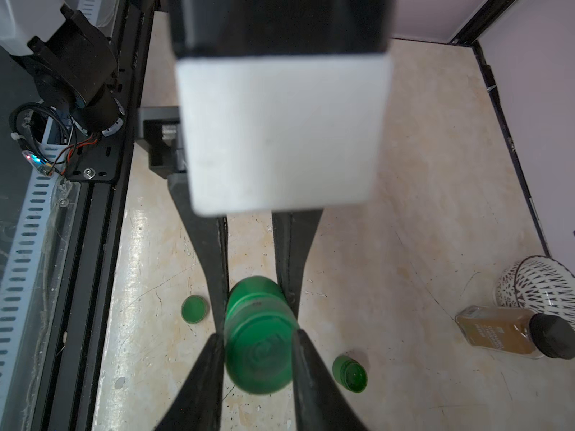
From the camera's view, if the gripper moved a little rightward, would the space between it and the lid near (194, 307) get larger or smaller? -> larger
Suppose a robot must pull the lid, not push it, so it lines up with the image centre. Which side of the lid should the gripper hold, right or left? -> right
